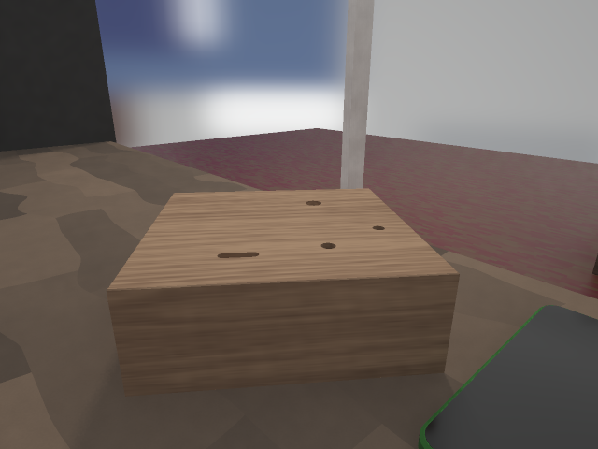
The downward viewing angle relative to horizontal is 20 degrees.
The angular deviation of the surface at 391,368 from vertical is 0 degrees.
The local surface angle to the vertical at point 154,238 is 90 degrees.
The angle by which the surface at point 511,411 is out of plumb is 90 degrees.
